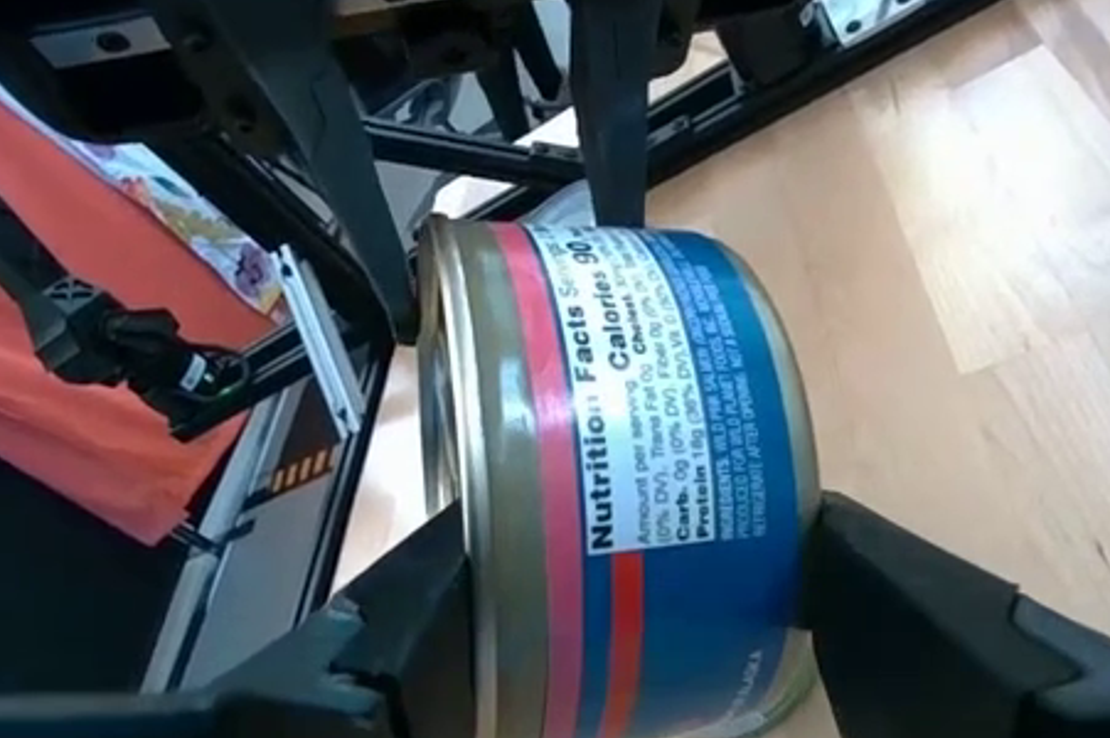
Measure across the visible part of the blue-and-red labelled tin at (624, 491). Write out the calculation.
True span: about 6.9 cm
Opposite edges: (581, 226), (664, 736)
Span in the image = sqrt((664 - 581)^2 + (736 - 226)^2) = 517 px
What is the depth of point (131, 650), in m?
2.14
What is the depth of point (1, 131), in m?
2.16
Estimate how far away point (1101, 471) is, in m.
0.27
